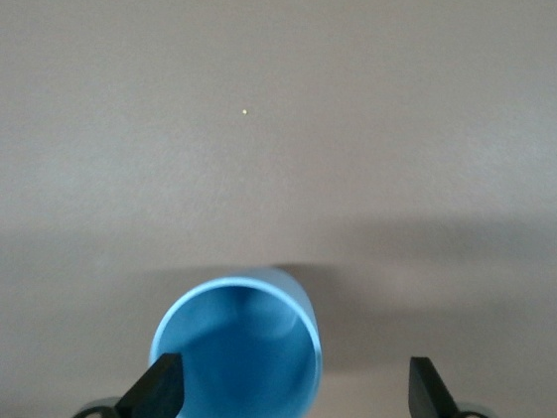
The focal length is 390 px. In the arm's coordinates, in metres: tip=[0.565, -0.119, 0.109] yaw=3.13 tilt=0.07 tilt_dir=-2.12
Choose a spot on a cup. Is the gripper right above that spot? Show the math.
Cup: at (233, 371)
Where the gripper would land: (301, 317)
Offset right in the picture ≈ -0.040 m
Offset up in the picture ≈ -0.021 m
Picture right, in the arm's axes = (cos(yaw), sin(yaw)) = (cos(3.13), sin(3.13)) = (-1.000, 0.012)
Picture up, in the arm's axes = (-sin(yaw), cos(yaw)) = (-0.012, -1.000)
Move = offset right × picture right + offset up × picture up = -0.040 × (-1.000, 0.012) + (-0.021) × (-0.012, -1.000) = (0.040, 0.021) m
Goal = tip + move = (0.565, -0.119) + (0.040, 0.021) = (0.605, -0.098) m
Length of the move = √(0.040² + 0.021²) = 0.045 m
Lined up (within 0.02 m)? 0.045 ≥ 0.02, so no
